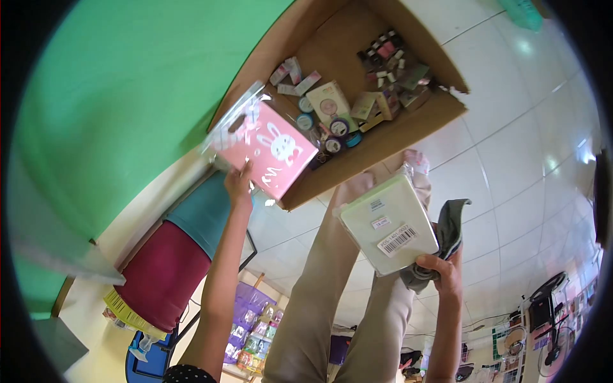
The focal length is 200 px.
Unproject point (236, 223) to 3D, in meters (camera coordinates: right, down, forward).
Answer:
(-0.133, 0.047, 0.347)

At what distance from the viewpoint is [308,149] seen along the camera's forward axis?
0.433 m

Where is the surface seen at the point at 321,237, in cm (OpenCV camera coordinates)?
(3.2, 9.1, 45.2)

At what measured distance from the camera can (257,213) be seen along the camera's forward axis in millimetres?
1134

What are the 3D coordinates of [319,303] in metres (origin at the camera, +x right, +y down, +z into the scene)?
(0.024, 0.211, 0.352)

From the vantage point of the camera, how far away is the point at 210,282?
0.898ft

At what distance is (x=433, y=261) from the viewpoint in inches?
7.95

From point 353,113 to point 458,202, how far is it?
0.368 metres

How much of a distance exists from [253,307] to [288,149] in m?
1.327

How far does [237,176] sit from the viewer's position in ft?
1.263

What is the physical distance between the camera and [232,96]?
16.16 inches

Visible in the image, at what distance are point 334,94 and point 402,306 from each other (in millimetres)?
510

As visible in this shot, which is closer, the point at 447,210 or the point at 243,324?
the point at 447,210

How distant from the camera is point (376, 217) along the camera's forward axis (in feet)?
0.709

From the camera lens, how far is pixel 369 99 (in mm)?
428

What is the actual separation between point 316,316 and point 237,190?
0.973 feet

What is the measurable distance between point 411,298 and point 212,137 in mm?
525

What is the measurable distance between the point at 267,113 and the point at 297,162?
13.0cm

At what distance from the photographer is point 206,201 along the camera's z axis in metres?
0.735
